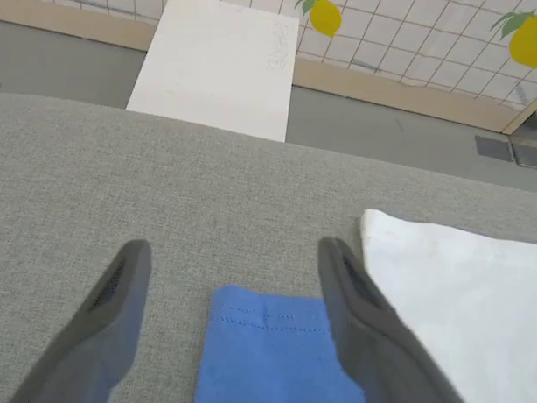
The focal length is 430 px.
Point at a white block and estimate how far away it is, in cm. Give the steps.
Position in the image: (219, 61)
Edge pixels: (148, 48), (292, 78)
Size in the image = sqrt((292 - 148)^2 + (78 - 48)^2) = 147 px
Real size ≈ 22.3 cm
Depth = focal length * real size / size in the image = 430 * 22.3 / 147 = 65.2 cm
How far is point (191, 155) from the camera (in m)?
0.305
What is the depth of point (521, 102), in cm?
78.3
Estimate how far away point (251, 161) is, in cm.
31.0
